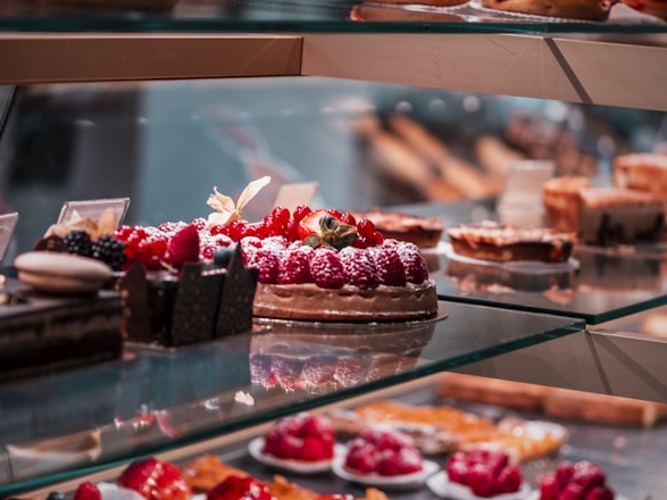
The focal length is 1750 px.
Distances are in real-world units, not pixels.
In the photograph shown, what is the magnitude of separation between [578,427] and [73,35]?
350 cm

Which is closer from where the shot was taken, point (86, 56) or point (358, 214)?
point (86, 56)

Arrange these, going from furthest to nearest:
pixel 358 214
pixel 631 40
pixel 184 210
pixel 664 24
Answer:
pixel 184 210
pixel 631 40
pixel 358 214
pixel 664 24

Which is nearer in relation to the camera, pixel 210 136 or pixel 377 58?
pixel 377 58

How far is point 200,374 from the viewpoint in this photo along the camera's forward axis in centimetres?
200

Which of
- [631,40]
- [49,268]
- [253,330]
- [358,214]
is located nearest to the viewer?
[49,268]

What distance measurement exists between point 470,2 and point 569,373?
0.68 meters

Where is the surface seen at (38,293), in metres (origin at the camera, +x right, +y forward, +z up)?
(-0.31, 1.86, -0.05)

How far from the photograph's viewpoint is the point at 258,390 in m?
1.98

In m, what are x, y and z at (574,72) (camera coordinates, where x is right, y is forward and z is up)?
(0.40, 2.92, 0.30)

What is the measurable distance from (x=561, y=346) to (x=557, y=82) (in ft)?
1.44

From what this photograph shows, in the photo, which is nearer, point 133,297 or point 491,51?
point 133,297

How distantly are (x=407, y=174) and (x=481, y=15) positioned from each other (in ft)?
18.5

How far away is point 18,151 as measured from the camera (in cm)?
584

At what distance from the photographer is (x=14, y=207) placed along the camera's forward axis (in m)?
5.55

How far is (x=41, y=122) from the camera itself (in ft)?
19.3

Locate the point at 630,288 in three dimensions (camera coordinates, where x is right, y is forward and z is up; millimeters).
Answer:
(591, 3485, -76)

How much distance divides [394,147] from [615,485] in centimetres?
378

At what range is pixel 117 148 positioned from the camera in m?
6.09

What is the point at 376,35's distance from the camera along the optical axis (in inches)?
120

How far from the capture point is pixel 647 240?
15.5 feet

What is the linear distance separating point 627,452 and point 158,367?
11.5 feet

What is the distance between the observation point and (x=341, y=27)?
75.8 inches
